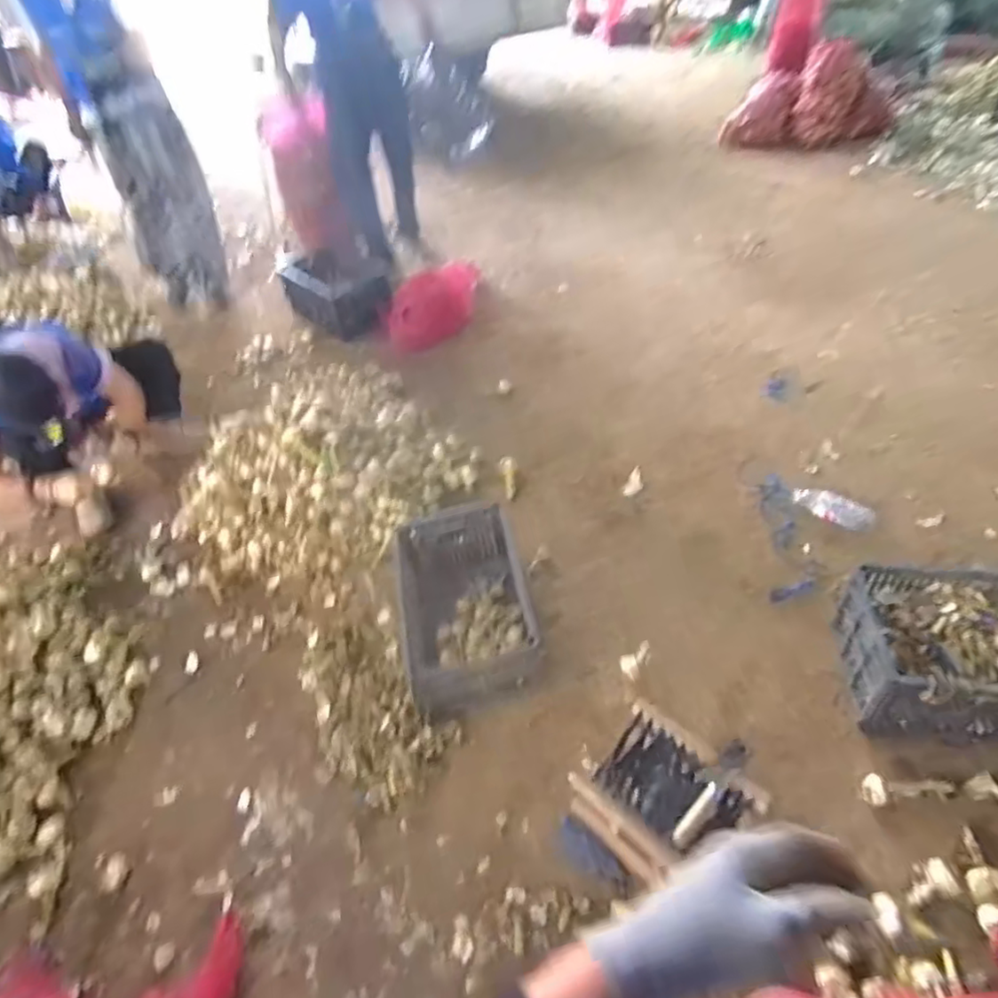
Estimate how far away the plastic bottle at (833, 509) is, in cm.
172.4
